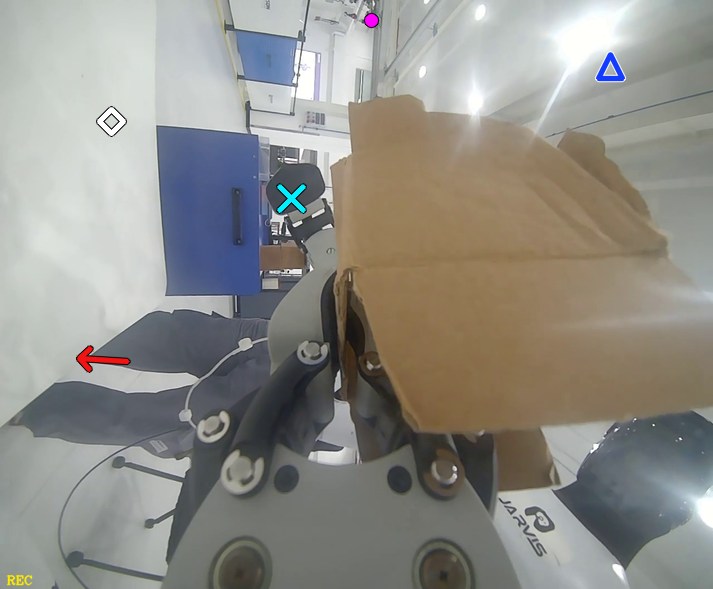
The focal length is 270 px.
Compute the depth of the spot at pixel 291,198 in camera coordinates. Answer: 0.258 m
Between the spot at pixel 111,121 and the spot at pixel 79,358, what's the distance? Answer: 0.329 m
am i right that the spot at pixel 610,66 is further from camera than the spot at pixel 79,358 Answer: Yes
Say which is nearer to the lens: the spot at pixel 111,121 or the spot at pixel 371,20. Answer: The spot at pixel 111,121
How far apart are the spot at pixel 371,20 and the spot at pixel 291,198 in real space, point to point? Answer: 7.854 m
